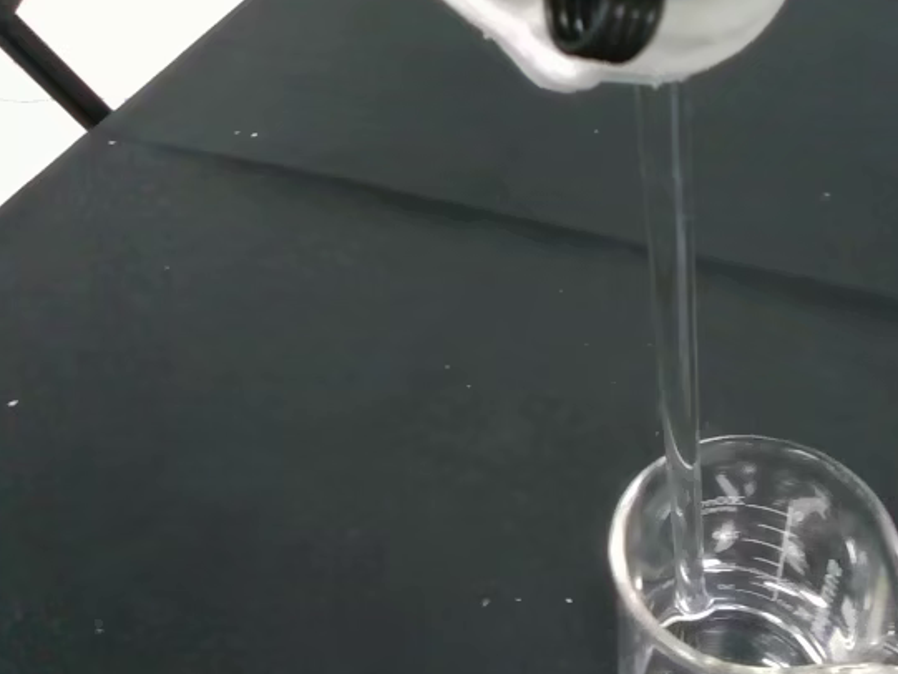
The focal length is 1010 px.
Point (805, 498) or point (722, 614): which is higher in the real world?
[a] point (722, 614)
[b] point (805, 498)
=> [b] point (805, 498)
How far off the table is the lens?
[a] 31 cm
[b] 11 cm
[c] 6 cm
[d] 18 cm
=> [a] 31 cm
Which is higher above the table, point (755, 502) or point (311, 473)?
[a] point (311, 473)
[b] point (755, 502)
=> [b] point (755, 502)
